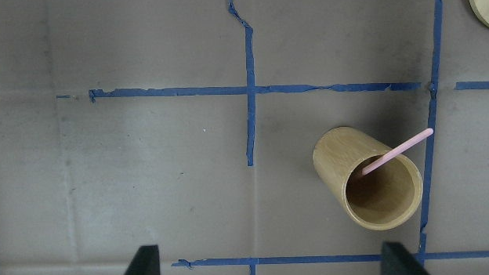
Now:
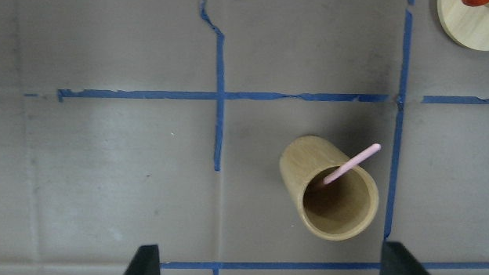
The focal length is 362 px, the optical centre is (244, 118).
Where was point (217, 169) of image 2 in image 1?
[250, 164]
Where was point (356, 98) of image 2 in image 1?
[388, 87]
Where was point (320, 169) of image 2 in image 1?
[363, 158]
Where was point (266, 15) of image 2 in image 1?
[294, 7]
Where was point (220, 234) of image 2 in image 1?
[255, 229]
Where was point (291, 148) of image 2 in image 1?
[324, 140]
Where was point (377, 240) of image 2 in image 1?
[413, 230]
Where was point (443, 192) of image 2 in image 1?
[480, 179]
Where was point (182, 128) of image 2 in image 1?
[214, 124]
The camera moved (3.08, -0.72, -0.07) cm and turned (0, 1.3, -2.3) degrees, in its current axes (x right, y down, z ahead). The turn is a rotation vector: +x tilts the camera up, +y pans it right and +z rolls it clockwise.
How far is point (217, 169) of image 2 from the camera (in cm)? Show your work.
Same point in image 1: (250, 164)
Lens distortion: small
Corrected for the turn = (250, 164) rotated by (0, -1.3, 2.3) degrees = (240, 164)
Parallax in x = 240 - 217 = 23 px
Pixels from centre = 240 - 244 = -4 px
Depth = (focal length * move right - pixels from centre * move ahead) / parallax = (362 * 3.08 - (-4) * (-0.07)) / 23 = (1114.96 - 0.28) / 23 = 1114.68 / 23 = 48.5 cm
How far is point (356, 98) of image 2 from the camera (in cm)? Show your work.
Same point in image 1: (388, 87)
Lens distortion: small
Corrected for the turn = (388, 87) rotated by (0, -1.3, 2.3) degrees = (380, 93)
Parallax in x = 380 - 356 = 24 px
Pixels from centre = 380 - 244 = 136 px
Depth = (focal length * move right - pixels from centre * move ahead) / parallax = (362 * 3.08 - 136 * (-0.07)) / 24 = (1114.96 - (-9.52)) / 24 = 1124.48 / 24 = 46.9 cm
